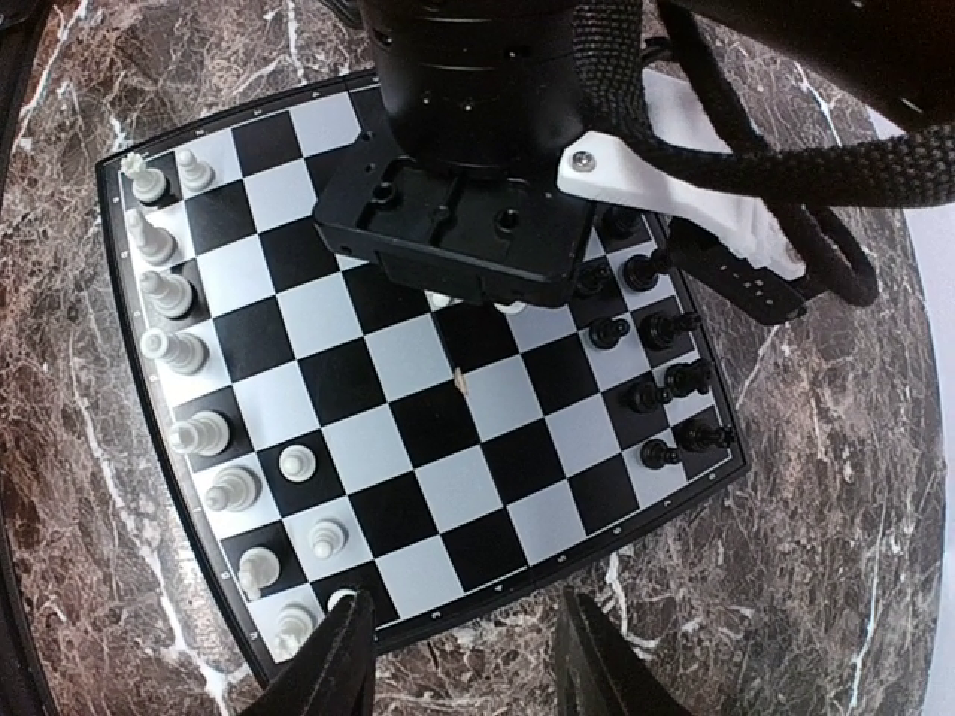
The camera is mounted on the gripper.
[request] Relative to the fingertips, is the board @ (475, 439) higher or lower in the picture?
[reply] Higher
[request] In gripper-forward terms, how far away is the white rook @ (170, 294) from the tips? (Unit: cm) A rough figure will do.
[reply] 13 cm
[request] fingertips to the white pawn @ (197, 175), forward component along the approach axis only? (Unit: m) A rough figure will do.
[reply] 0.17 m
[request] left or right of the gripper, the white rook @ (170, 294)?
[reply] Left
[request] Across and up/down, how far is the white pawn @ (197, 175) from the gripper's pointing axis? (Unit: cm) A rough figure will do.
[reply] Left by 13 cm / up by 8 cm
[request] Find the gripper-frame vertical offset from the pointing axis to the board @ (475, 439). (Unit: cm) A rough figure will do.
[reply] Down by 4 cm
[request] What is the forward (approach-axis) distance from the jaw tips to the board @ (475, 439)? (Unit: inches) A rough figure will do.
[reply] 5 in
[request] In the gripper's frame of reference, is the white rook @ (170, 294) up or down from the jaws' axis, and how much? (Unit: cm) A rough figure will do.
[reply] Up by 3 cm
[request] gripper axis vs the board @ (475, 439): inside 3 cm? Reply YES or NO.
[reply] NO
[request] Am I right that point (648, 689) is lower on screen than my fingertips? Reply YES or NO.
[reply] YES
